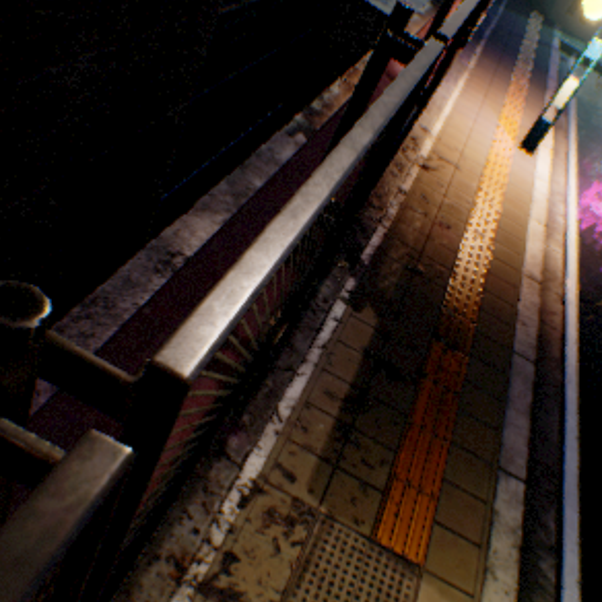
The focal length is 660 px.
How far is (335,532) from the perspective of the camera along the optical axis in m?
3.57

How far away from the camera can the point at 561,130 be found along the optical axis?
11.5 metres

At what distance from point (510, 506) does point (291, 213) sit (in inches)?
137

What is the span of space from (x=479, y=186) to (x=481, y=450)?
13.7 feet

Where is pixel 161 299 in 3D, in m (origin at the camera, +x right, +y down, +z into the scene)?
(-0.58, 0.00, 2.89)

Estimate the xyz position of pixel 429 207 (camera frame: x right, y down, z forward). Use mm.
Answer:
(1376, -979, 6852)

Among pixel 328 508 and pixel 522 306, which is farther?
pixel 522 306

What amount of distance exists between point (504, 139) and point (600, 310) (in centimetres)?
329

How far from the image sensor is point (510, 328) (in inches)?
226

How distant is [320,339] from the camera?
468cm

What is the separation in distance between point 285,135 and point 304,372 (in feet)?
8.92

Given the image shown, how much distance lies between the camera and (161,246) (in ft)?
14.4

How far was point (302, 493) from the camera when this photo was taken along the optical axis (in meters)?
3.67

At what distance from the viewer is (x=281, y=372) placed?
14.0 ft

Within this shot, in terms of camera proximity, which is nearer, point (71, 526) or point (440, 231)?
point (71, 526)

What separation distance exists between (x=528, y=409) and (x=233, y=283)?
4385mm

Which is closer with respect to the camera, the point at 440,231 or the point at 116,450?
the point at 116,450

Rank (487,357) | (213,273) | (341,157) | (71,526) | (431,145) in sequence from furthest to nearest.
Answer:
(431,145)
(487,357)
(213,273)
(341,157)
(71,526)

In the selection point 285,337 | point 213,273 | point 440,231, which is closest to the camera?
point 213,273

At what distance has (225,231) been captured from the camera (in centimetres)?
342

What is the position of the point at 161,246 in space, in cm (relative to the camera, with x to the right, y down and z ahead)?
(-88, -35, 438)

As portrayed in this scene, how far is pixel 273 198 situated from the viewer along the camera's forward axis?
383 centimetres

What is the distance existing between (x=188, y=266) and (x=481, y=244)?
4.31 m
